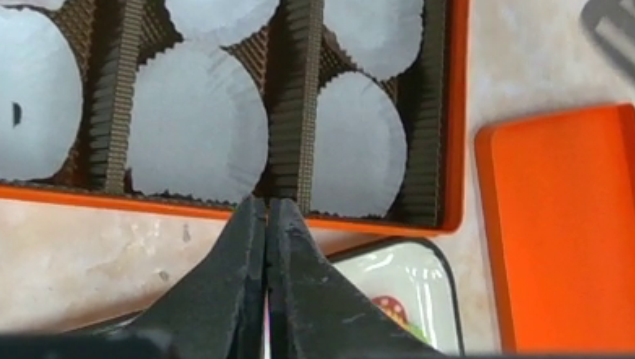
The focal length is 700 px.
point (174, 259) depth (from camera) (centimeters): 37.5
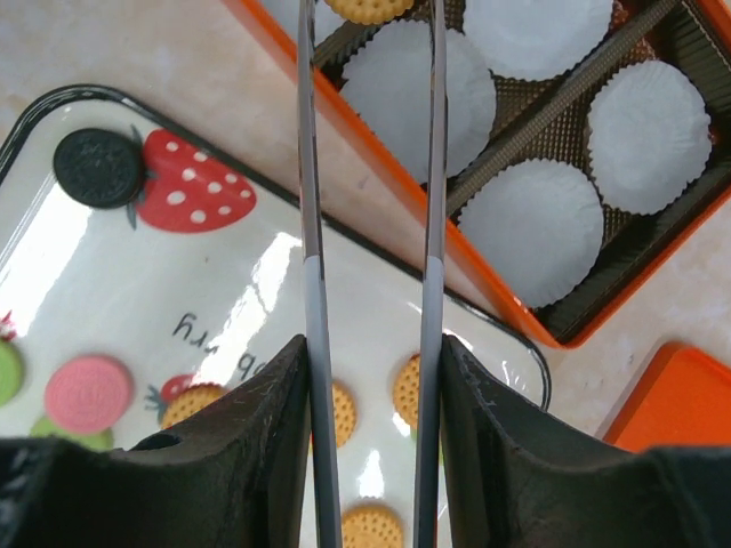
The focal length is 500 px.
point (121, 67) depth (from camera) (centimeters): 29.4
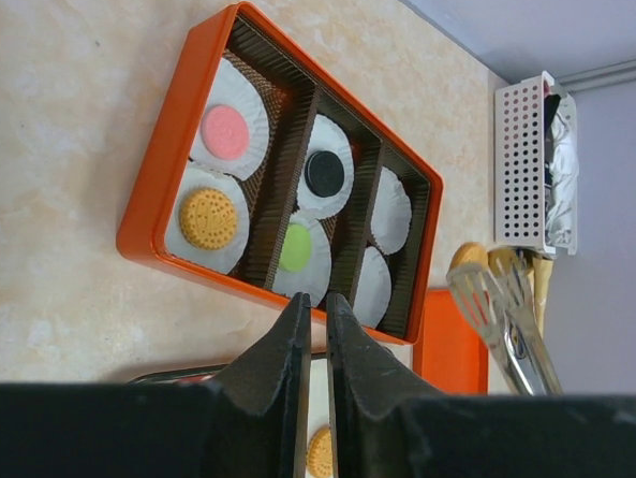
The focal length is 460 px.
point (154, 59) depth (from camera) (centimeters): 34.7
